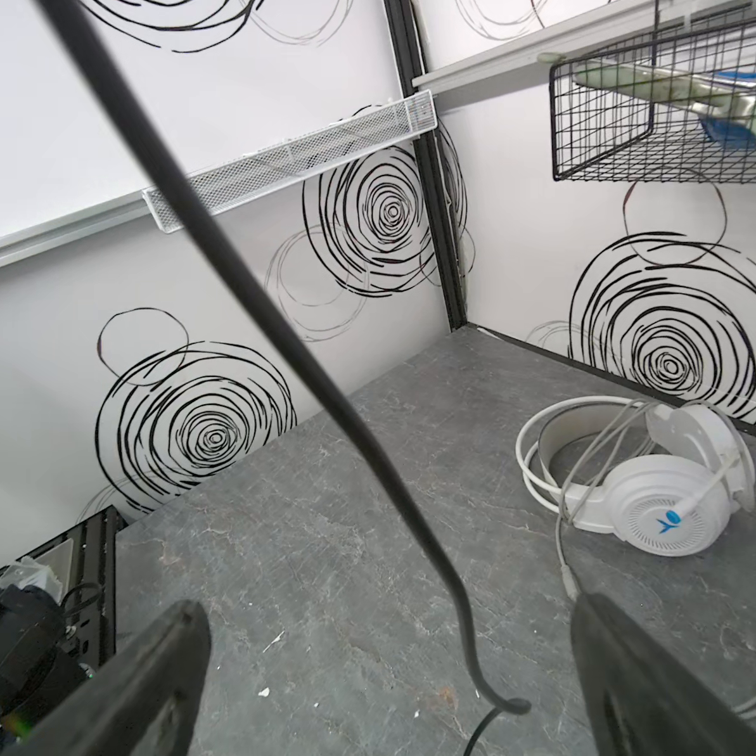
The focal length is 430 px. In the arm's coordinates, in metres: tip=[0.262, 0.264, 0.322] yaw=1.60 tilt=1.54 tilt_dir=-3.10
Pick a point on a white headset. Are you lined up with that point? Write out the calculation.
White headset: pixel (656, 503)
Spot straight below the gripper: below the picture
Error right in the picture ≈ 0.184 m
Error up in the picture ≈ 0.210 m
Picture right, in the arm's axes = (cos(yaw), sin(yaw)) = (cos(1.60), sin(1.60)) = (-0.029, 1.000)
Picture up, in the arm's axes = (-sin(yaw), cos(yaw)) = (-1.000, -0.029)
Move = error right × picture right + error up × picture up = 0.184 × (-0.029, 1.000) + 0.210 × (-1.000, -0.029) = (-0.215, 0.178) m
New position = tip + move = (0.262, 0.264) + (-0.215, 0.178) = (0.047, 0.442) m
Length of the move = √((-0.215)² + 0.178²) = 0.279 m
Lined up (within 0.02 m)? 0.279 ≥ 0.02, so no
